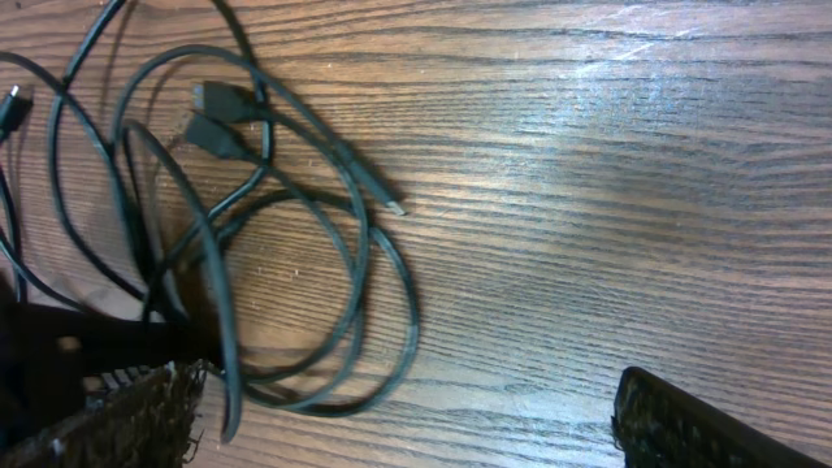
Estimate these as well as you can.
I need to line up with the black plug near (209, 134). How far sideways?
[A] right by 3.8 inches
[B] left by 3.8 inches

B

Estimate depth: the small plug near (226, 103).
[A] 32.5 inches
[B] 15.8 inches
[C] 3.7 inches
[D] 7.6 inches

D

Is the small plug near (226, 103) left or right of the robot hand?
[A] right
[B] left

B

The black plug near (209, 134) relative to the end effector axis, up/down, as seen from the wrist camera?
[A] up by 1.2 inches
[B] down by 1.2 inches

A

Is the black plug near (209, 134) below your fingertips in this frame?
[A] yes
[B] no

B

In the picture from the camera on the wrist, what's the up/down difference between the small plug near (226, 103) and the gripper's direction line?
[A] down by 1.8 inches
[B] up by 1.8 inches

B

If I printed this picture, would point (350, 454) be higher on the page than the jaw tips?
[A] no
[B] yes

A

